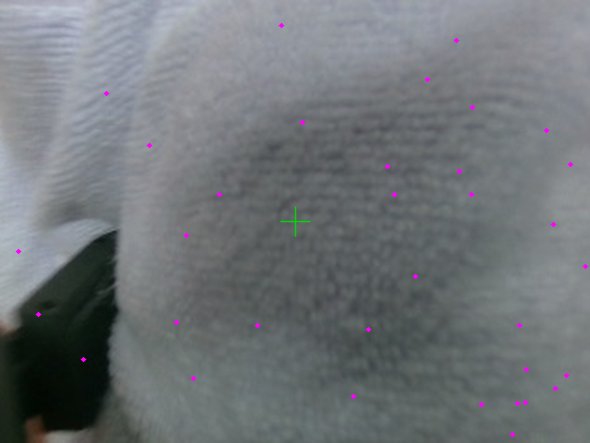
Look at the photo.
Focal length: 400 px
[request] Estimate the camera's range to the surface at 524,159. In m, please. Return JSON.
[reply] {"result_m": 0.052}
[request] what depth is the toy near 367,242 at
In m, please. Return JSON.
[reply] {"result_m": 0.051}
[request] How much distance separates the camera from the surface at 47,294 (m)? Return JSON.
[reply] {"result_m": 0.065}
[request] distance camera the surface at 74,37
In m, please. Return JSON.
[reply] {"result_m": 0.070}
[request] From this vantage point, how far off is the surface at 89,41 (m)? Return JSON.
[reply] {"result_m": 0.068}
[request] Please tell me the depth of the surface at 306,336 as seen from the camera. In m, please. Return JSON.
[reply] {"result_m": 0.054}
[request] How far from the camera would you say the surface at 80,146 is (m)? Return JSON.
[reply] {"result_m": 0.072}
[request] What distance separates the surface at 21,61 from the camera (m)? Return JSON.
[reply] {"result_m": 0.072}
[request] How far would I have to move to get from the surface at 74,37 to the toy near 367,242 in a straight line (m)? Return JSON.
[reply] {"result_m": 0.065}
